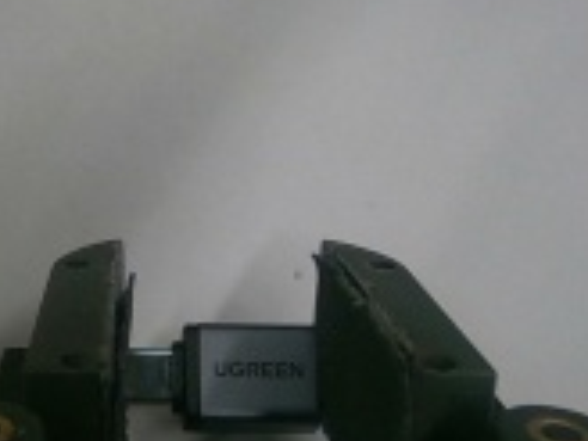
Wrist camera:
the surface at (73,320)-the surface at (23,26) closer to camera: The surface at (73,320).
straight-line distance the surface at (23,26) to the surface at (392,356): 0.11 m.
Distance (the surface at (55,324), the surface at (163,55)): 0.08 m.
